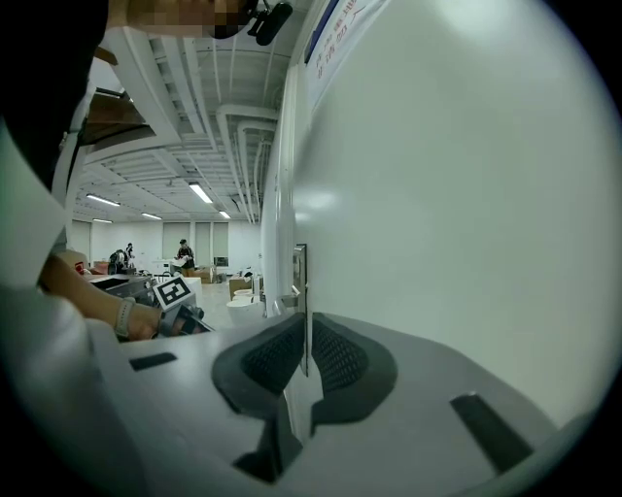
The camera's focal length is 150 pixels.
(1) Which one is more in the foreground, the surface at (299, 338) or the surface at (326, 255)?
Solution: surface at (299, 338)
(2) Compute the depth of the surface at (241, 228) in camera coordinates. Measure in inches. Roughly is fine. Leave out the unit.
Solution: 137
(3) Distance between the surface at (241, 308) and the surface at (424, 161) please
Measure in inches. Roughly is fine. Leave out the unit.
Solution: 94
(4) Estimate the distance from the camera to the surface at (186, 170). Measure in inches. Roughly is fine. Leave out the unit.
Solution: 78
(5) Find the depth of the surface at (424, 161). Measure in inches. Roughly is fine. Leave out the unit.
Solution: 3
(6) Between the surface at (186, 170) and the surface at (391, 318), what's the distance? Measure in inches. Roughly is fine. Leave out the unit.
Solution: 128
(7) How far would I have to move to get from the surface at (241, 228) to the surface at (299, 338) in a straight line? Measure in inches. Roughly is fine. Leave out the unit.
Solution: 151
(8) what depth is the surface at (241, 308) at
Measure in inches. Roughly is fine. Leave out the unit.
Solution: 76
